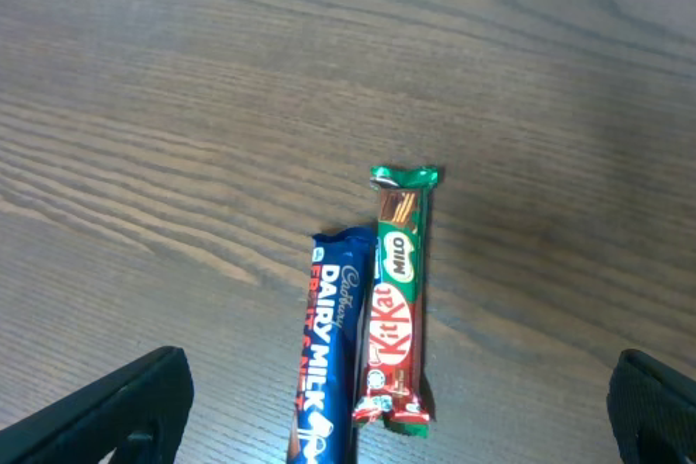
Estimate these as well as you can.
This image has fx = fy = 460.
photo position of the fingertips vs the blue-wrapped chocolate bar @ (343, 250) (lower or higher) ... lower
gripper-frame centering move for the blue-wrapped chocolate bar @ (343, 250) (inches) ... left by 1, down by 2
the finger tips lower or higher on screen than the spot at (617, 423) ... higher
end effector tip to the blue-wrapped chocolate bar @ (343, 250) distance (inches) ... 6
